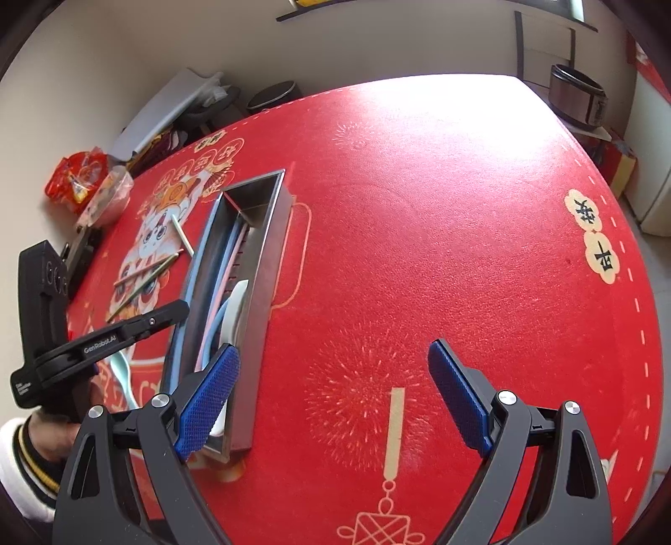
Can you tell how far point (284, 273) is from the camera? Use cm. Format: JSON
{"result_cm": 25.2}
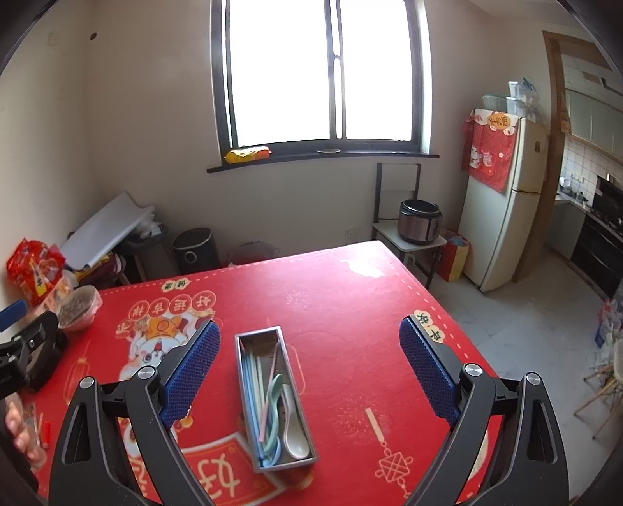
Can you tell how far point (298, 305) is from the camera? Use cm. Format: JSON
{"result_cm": 59.1}
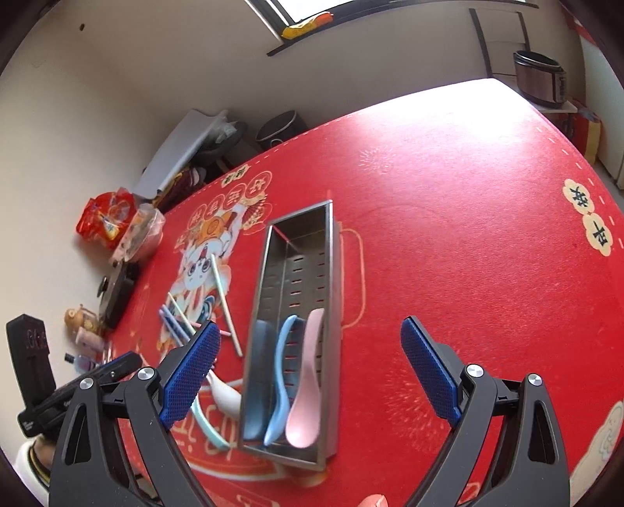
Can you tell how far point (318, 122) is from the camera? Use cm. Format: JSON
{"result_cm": 112.8}
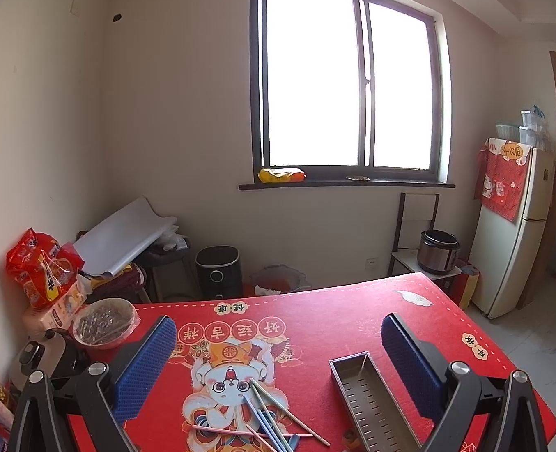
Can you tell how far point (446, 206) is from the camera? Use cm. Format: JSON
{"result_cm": 162.0}
